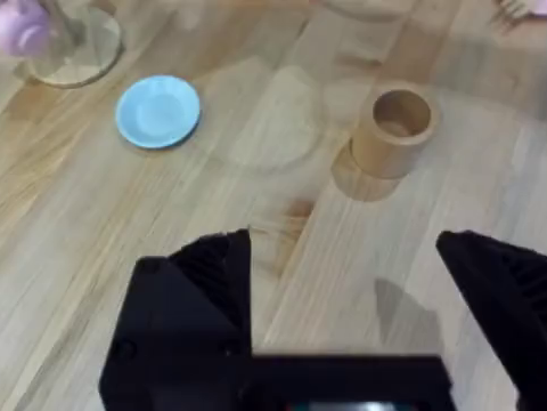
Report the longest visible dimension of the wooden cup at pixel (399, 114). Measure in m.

0.077 m

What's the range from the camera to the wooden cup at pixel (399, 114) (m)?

0.354 m

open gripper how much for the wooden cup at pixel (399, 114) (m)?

0.053 m

